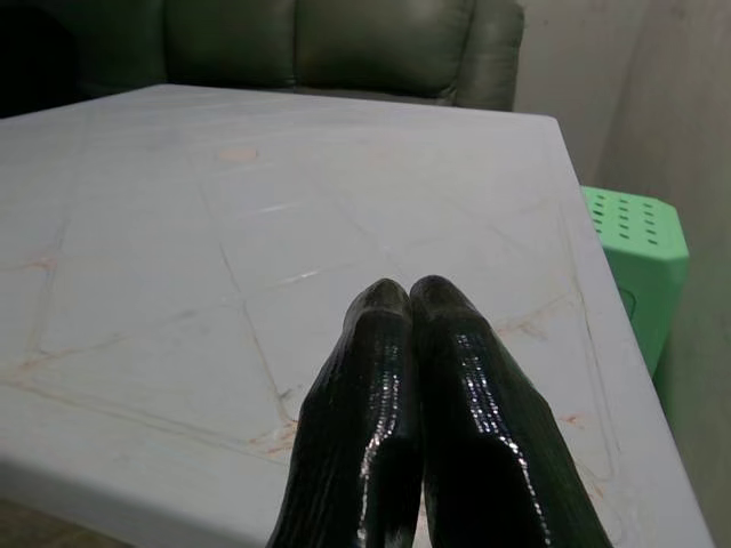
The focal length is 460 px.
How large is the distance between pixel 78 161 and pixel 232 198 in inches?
8.16

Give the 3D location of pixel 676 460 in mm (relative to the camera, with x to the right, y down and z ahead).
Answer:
(128, 80, 191)

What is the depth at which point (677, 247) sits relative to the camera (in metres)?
0.693

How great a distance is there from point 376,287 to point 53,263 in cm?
30.2

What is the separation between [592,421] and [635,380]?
0.042 m

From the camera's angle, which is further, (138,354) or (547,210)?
(547,210)

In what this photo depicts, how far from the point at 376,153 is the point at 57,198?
32.9cm

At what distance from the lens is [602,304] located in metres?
0.290

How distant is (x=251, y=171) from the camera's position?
48.2cm

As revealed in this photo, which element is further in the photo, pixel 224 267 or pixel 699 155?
pixel 699 155

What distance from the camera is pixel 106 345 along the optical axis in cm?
24.3

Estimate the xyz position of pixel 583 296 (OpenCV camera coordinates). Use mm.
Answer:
(139, 18, 298)

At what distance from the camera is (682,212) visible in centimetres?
92.1

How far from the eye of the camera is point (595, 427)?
20.6 cm

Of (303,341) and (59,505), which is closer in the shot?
(59,505)

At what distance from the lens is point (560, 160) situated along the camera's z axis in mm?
559

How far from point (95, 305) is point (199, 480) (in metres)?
0.148

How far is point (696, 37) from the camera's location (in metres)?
1.008

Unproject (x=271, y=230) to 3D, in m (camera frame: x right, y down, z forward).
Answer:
(-0.076, -0.030, 0.369)

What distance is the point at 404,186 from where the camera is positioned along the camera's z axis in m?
0.461

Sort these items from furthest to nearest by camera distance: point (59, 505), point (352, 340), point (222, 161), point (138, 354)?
point (222, 161) → point (138, 354) → point (59, 505) → point (352, 340)

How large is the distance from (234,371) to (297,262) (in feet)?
0.365

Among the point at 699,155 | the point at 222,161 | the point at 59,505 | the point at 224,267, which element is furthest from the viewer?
the point at 699,155
